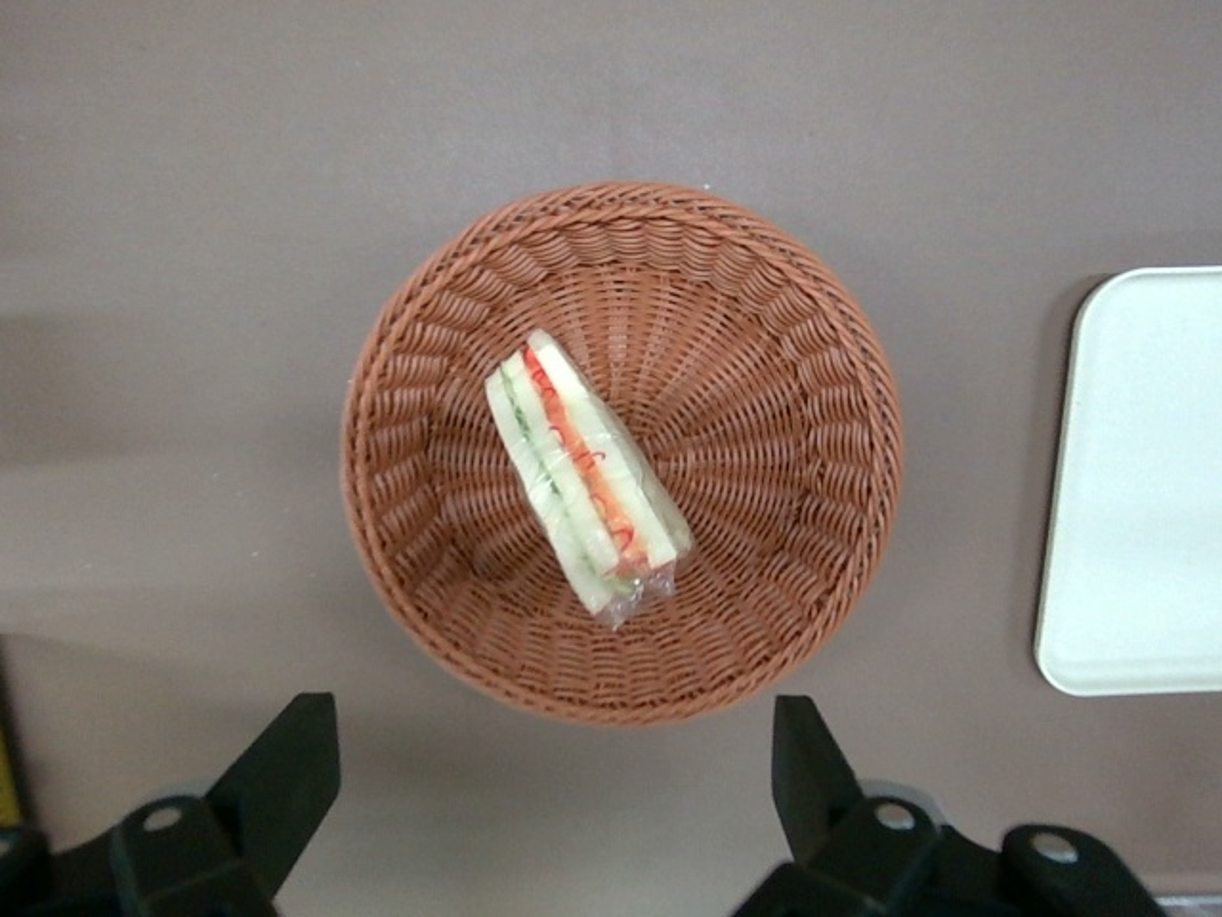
Give your best guess for how wide the basket at pixel 785,362 is. Measure in inches. A rough figure will do. 11
What is the true 3D distance from the sandwich at pixel 581,480 to the basket at pixel 785,362? Measure in inches. A rough figure will do. 6
Find the depth of the basket at pixel 785,362. Measure in inches. A rough figure will do. 16
